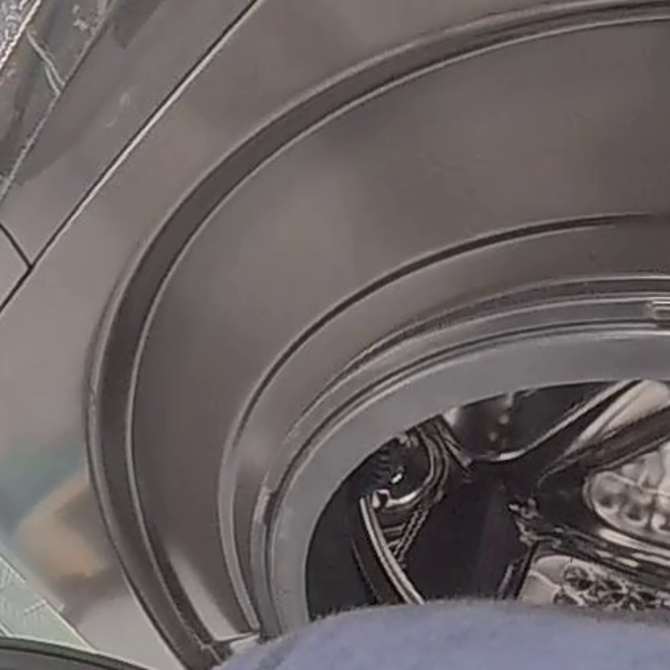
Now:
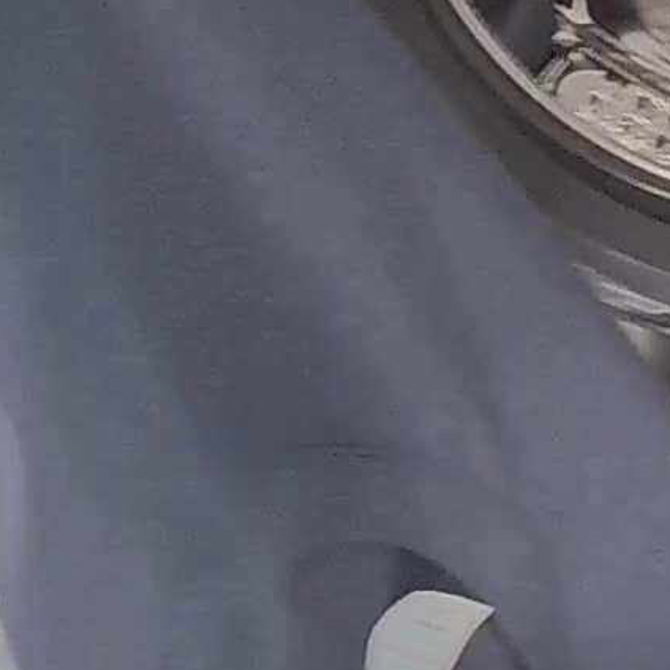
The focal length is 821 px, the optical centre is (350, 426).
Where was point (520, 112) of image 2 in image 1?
out of view
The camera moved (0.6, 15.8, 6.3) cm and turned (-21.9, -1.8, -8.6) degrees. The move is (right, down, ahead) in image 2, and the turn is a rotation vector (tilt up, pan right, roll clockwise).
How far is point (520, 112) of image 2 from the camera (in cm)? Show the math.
In image 1: out of view, so can't triangulate
Depth by eye ~ 37.7 cm
